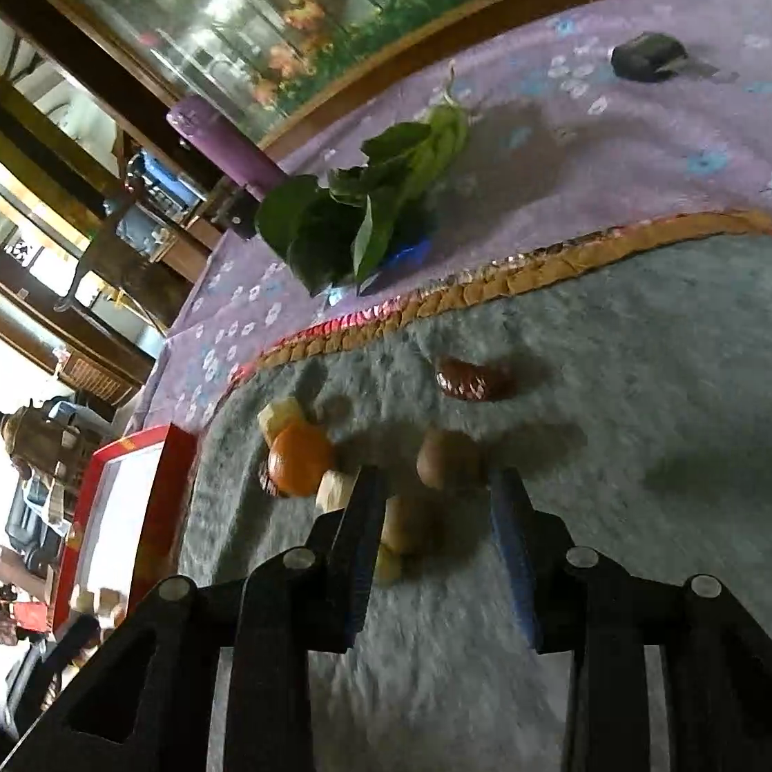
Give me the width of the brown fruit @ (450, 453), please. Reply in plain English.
The width of the brown fruit @ (450, 453) is 2.4 cm.
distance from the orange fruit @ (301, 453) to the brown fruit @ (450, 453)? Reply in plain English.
A string stretched from the orange fruit @ (301, 453) to the brown fruit @ (450, 453) would measure 7.6 cm.
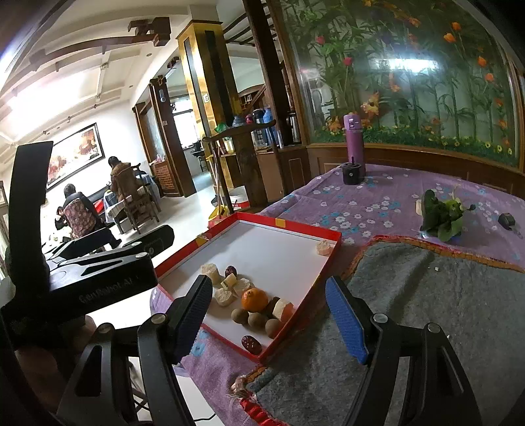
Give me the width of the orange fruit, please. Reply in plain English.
The width of the orange fruit is 3.6 cm.
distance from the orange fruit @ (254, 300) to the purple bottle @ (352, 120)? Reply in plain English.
A string stretched from the orange fruit @ (254, 300) to the purple bottle @ (352, 120) would measure 62.5 cm.
